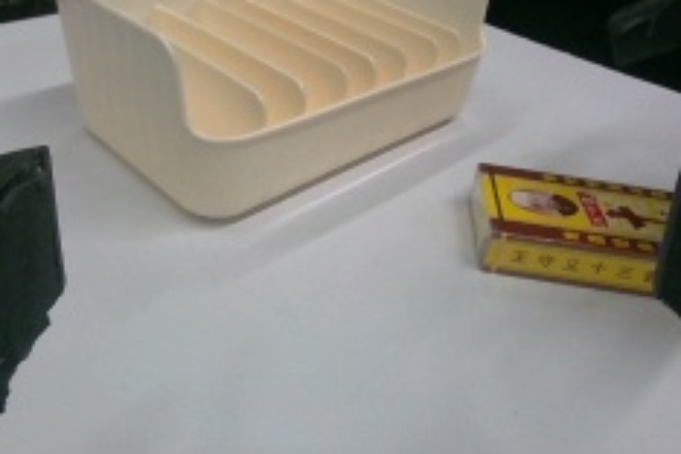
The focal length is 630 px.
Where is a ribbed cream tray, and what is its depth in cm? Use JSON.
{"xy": [275, 50], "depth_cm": 33.9}
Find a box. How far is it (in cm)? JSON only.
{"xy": [568, 228], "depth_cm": 28.2}
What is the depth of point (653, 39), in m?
0.281
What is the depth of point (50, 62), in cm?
43.0
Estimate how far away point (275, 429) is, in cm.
20.9
